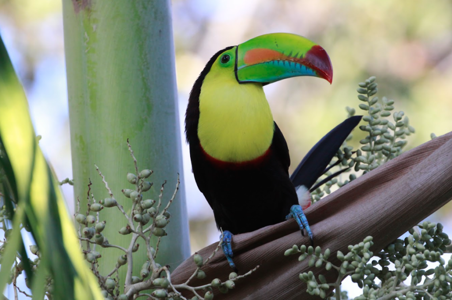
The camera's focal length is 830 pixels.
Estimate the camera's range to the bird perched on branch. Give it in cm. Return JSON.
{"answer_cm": 108.7}
